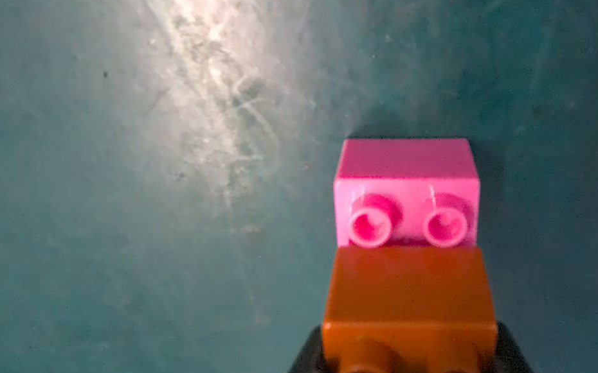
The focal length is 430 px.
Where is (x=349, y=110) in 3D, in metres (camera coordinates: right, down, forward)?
(0.013, -0.018, 0.105)

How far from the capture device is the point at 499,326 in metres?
0.082

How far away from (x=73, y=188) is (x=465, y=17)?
0.109m

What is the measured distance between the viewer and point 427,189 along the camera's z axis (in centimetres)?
8.8

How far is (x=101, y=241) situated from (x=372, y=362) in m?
0.091

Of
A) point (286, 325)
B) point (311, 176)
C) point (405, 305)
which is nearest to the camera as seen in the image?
point (405, 305)

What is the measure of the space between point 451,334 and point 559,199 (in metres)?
0.056

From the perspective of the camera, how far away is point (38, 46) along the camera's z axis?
0.114 m

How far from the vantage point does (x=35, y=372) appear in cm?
17.0

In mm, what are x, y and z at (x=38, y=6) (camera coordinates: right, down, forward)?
(-57, -39, 109)

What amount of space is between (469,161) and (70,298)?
123 mm

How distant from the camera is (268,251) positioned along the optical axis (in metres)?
0.130

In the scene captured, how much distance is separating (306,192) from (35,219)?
75 millimetres

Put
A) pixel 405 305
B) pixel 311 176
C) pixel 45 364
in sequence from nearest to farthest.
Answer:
1. pixel 405 305
2. pixel 311 176
3. pixel 45 364

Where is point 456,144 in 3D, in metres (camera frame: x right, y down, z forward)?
(0.039, -0.009, 0.100)

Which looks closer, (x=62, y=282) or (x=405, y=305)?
(x=405, y=305)

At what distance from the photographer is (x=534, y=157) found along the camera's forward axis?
0.333 ft

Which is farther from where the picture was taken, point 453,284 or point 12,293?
point 12,293

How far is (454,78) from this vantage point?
0.096m

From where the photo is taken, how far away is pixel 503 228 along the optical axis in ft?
0.370

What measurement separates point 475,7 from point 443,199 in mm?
41

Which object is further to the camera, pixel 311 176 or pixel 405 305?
pixel 311 176

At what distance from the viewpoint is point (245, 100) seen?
110 mm
